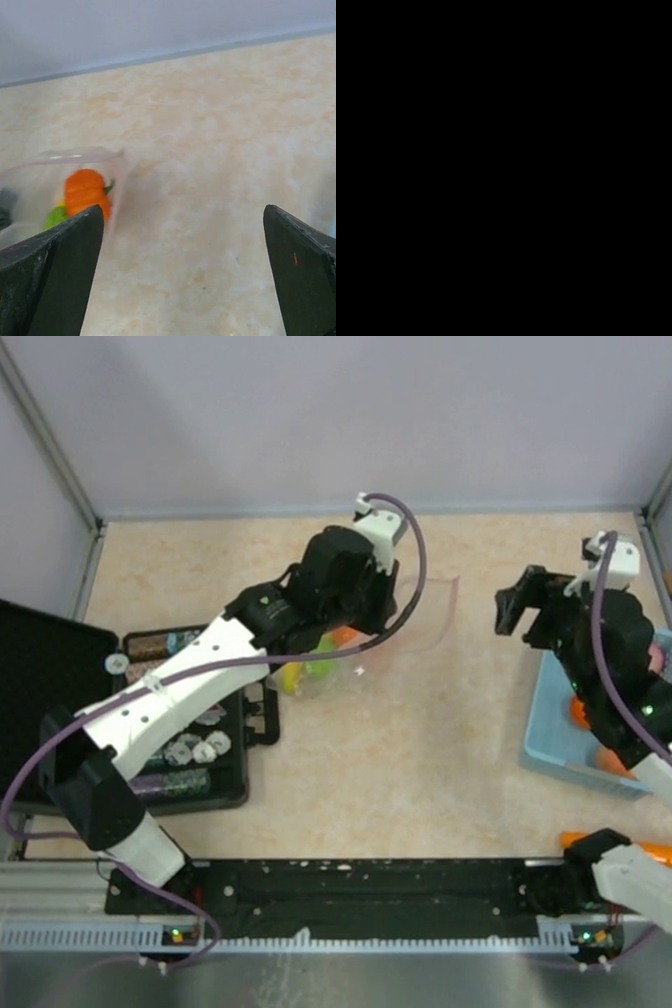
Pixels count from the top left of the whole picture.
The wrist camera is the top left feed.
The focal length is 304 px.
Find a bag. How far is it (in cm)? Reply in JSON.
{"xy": [34, 176], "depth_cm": 59.4}
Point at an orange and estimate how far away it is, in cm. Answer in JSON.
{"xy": [84, 191], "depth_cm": 41.1}
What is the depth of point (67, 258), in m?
0.103
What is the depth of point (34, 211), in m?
0.556
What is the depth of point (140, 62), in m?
0.654
